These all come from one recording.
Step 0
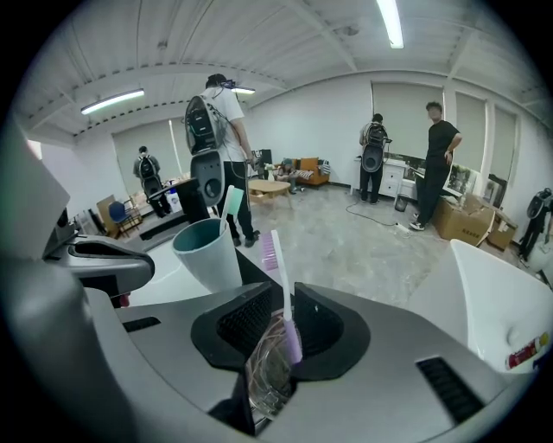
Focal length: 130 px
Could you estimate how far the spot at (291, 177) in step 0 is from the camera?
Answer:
About 2.83 m
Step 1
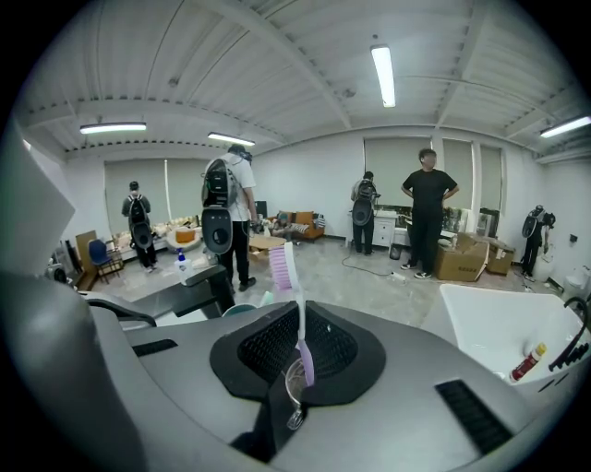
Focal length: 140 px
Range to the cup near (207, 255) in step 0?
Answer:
About 0.13 m
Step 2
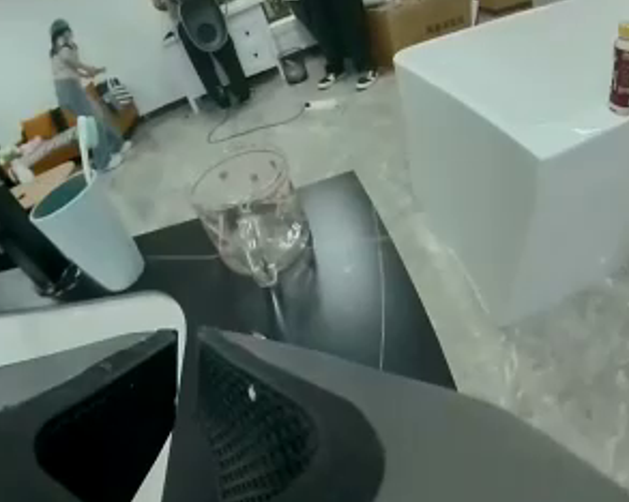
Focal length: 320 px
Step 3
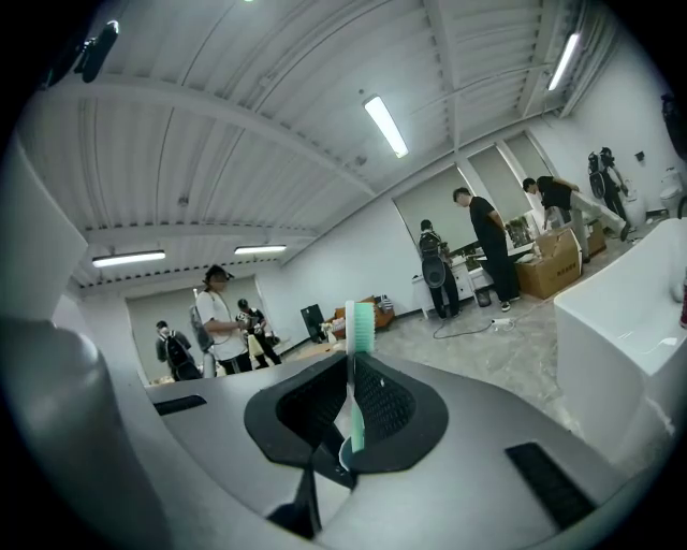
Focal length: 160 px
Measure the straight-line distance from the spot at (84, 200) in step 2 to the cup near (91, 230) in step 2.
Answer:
About 0.03 m
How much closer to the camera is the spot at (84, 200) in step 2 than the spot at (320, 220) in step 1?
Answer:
3.19 m
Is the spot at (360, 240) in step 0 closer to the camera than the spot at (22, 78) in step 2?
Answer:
Yes
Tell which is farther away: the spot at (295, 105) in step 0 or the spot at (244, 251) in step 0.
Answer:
The spot at (295, 105) in step 0
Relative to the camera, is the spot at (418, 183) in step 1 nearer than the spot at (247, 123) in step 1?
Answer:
Yes
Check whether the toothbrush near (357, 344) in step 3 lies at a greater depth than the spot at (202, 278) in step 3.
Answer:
No
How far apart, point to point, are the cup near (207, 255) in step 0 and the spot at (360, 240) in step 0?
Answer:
About 1.58 m
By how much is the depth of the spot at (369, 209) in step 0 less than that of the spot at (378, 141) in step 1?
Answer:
0.66 m
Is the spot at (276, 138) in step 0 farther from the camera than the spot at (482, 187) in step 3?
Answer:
Yes
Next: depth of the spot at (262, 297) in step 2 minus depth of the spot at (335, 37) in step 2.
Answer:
About -1.85 m
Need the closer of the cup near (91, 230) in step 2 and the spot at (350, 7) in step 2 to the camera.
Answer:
The cup near (91, 230) in step 2
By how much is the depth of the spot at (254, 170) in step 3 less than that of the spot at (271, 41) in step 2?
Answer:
0.83 m
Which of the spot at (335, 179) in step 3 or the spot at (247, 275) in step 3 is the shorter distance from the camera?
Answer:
The spot at (335, 179) in step 3
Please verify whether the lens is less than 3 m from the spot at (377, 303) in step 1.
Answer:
Yes
